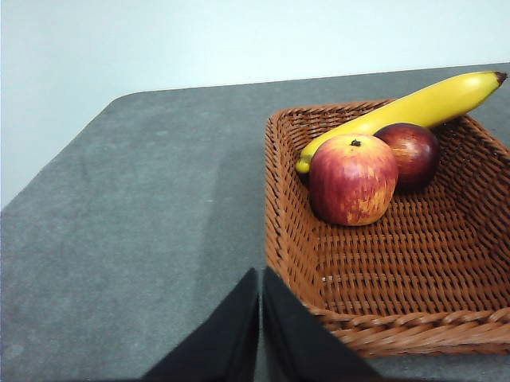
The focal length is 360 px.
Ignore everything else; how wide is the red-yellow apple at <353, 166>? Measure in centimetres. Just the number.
6.7
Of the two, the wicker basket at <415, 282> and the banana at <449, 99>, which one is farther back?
banana
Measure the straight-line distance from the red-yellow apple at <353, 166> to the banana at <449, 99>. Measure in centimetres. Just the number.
13.2
